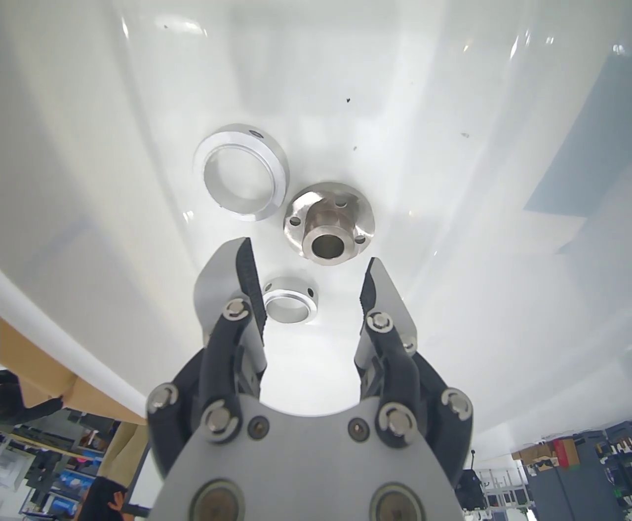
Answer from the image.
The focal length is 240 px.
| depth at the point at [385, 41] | 9 cm. |
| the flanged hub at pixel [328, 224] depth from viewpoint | 13 cm. |
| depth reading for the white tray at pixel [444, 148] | 12 cm. |
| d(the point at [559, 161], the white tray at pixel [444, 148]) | 7 cm. |
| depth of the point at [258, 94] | 11 cm. |
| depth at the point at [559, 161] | 11 cm. |
